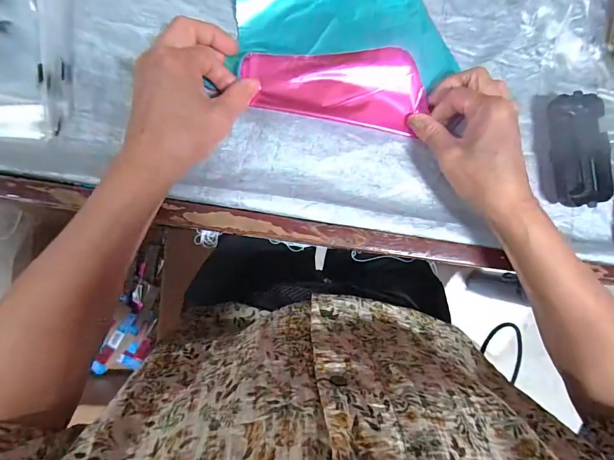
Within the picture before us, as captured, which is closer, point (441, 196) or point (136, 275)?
point (441, 196)

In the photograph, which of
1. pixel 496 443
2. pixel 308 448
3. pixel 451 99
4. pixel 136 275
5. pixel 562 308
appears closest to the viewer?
pixel 308 448

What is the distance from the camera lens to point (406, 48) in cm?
36.3

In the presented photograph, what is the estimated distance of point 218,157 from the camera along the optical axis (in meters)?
0.340

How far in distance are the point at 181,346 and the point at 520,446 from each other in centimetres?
25.6

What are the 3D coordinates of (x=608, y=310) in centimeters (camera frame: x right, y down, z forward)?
(23.9, 6.4, 28.4)

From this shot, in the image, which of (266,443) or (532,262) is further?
(532,262)

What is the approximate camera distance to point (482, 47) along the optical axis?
375 millimetres

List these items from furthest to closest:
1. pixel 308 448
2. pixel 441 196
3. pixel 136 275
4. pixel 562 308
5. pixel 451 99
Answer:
1. pixel 136 275
2. pixel 441 196
3. pixel 451 99
4. pixel 562 308
5. pixel 308 448

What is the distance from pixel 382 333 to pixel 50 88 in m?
0.363

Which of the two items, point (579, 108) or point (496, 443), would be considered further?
point (579, 108)

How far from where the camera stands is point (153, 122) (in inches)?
10.43

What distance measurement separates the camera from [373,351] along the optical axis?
0.297 meters

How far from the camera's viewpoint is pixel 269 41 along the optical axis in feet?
1.136

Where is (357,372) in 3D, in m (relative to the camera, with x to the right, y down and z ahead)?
(0.035, 0.101, 0.258)

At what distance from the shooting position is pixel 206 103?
294 millimetres

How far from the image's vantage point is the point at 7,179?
0.310 m

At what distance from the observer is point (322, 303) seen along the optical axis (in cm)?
34.8

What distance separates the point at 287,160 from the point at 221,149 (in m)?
0.061

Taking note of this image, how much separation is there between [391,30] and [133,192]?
284 mm

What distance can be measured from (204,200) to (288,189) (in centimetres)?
7.7

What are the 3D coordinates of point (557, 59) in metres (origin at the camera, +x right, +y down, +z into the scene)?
(0.258, -0.175, 0.370)

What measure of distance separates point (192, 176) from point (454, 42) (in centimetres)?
29.3
